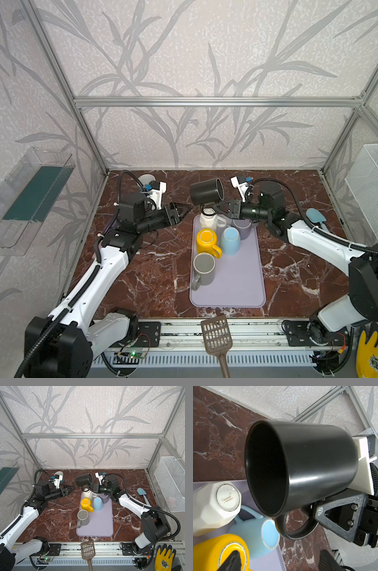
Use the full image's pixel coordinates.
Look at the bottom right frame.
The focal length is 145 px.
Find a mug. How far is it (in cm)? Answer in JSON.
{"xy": [308, 463], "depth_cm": 11.1}
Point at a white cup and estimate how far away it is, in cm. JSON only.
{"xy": [206, 508], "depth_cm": 22.4}
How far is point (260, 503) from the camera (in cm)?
14.8
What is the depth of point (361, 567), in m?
0.726
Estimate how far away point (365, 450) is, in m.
0.181
